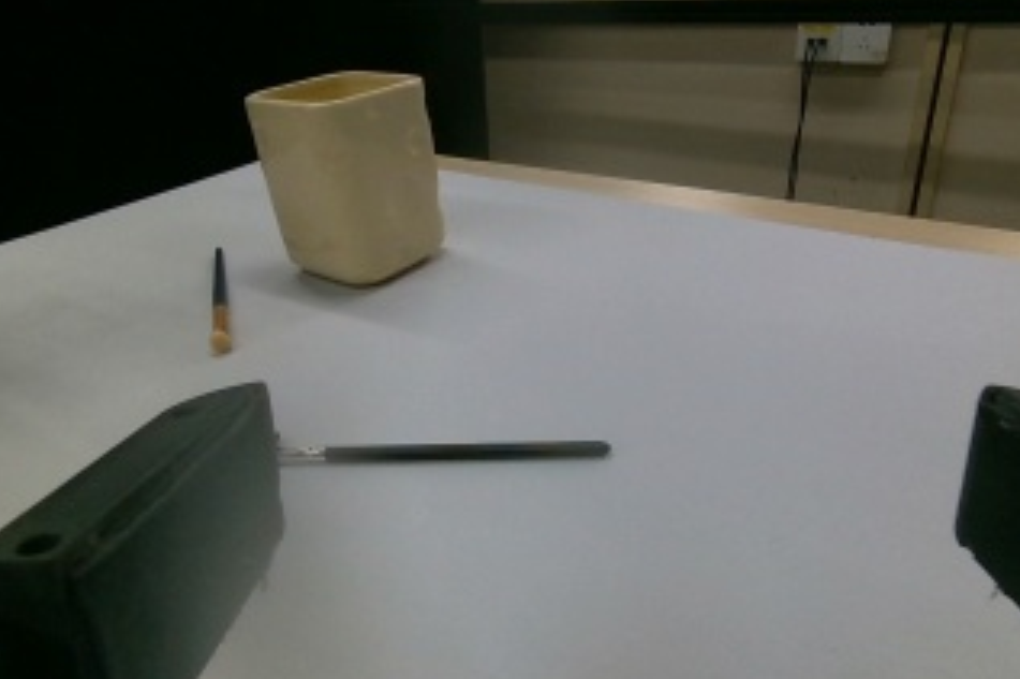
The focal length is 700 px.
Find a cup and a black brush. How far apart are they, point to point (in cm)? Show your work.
Cup: at (349, 175), depth ≈ 38.5 cm
Black brush: at (445, 452), depth ≈ 28.1 cm
Difference across the image ≈ 15.6 cm
Depth difference = 38.5 - 28.1 = 10.4 cm
Total distance = √(difference across the image² + depth difference²) = √(15.6² + 10.4²) = 18.7 cm
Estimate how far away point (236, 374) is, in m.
0.348
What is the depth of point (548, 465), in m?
0.272
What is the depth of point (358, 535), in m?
0.247
